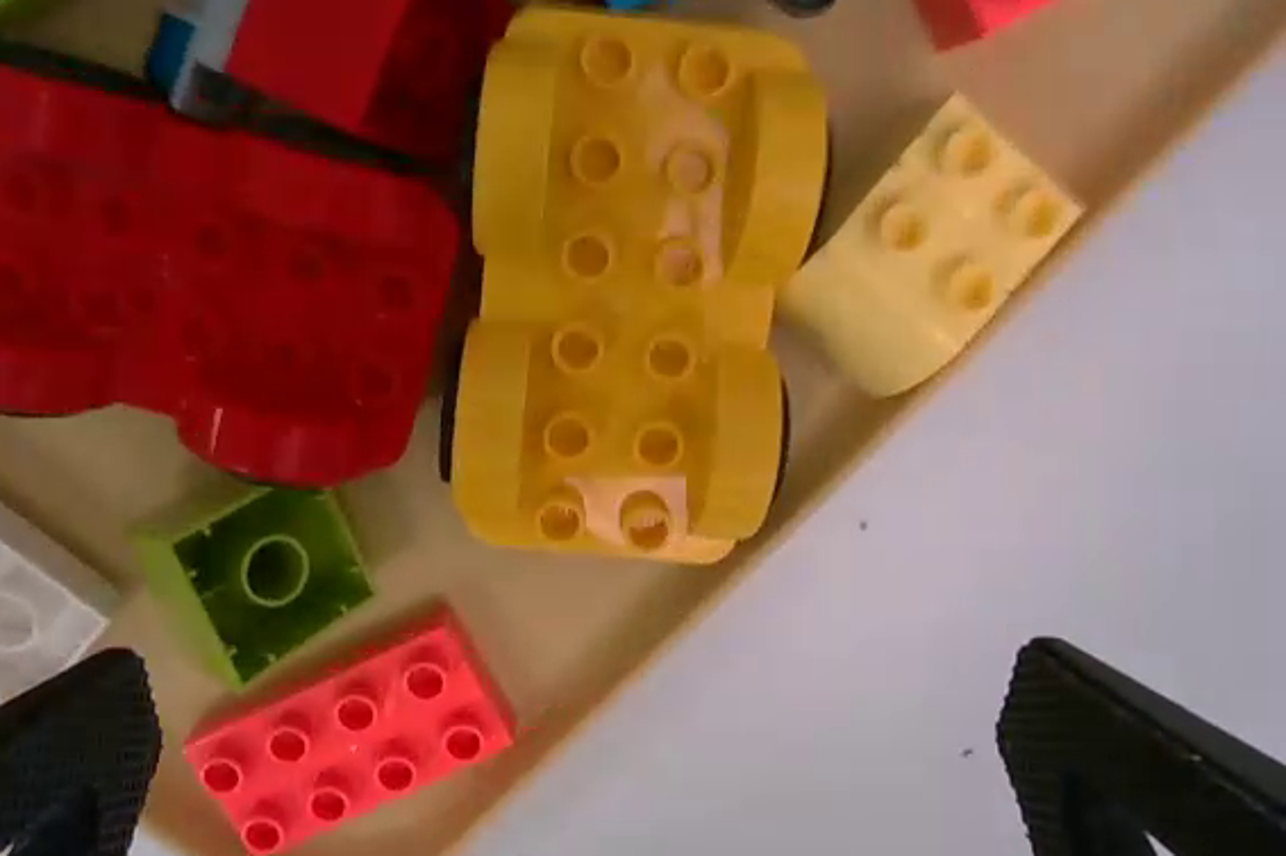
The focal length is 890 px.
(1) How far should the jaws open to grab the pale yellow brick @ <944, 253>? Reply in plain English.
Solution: Looks like 3.0 centimeters.
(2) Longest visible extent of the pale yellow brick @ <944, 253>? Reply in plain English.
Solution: Looks like 4.8 centimeters.
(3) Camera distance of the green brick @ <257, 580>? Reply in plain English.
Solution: Somewhere near 17.1 centimeters.
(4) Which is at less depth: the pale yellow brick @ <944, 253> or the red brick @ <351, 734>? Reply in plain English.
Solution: The closer one is the pale yellow brick.
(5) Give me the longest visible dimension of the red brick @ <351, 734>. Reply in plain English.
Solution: It measures roughly 6.4 centimeters.
